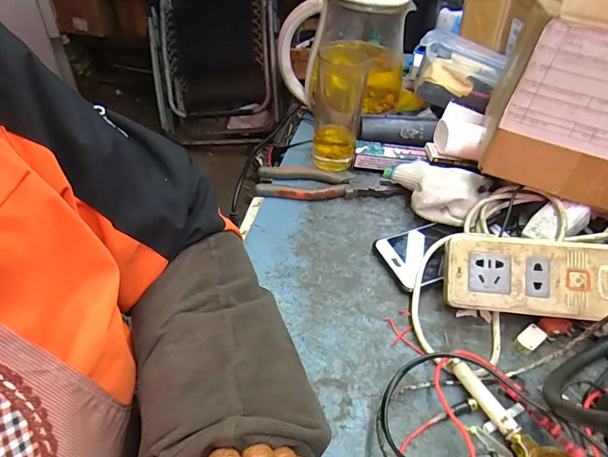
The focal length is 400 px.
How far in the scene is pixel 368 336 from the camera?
369 mm

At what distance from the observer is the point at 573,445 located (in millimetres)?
284

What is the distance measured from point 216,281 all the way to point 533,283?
0.933 ft

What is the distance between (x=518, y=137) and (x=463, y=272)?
0.476 ft

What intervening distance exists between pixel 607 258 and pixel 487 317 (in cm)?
11.5

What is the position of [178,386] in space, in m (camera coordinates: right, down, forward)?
(-0.071, 0.089, 0.222)

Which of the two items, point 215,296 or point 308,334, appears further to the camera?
point 308,334

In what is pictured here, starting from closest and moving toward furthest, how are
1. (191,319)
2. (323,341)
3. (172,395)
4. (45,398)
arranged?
(45,398), (172,395), (191,319), (323,341)

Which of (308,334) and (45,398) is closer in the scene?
(45,398)

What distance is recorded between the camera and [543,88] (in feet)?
1.17

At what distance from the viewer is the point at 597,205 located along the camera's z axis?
0.40 m

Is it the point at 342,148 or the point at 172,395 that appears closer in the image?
the point at 172,395

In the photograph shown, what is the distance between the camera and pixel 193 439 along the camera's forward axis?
0.20 m

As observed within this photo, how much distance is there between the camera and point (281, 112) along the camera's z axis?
1761 mm

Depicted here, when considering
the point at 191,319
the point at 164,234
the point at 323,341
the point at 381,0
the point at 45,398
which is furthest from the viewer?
the point at 381,0

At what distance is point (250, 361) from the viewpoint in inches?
9.50

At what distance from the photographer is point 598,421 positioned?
234 mm

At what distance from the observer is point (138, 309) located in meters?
0.30

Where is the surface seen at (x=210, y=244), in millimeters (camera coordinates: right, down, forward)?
(-75, 13, 319)

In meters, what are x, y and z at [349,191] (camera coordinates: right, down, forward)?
(0.059, -0.047, 0.512)

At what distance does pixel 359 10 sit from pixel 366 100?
5.47 inches

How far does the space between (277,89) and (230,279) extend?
154.1 cm

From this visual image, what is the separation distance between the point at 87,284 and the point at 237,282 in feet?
0.38
